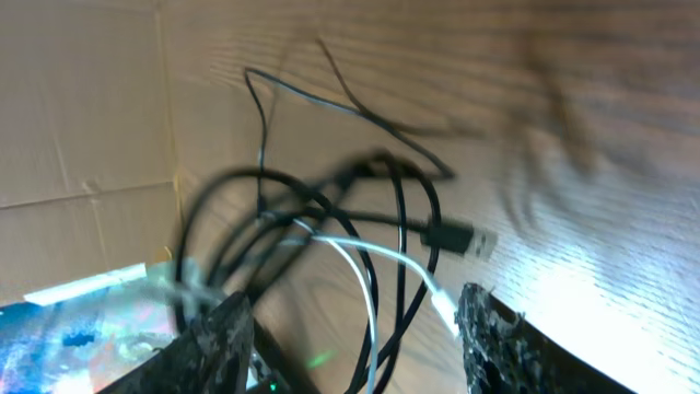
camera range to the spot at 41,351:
82.1cm
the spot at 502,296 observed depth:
23.0cm
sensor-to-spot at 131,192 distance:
82.7cm
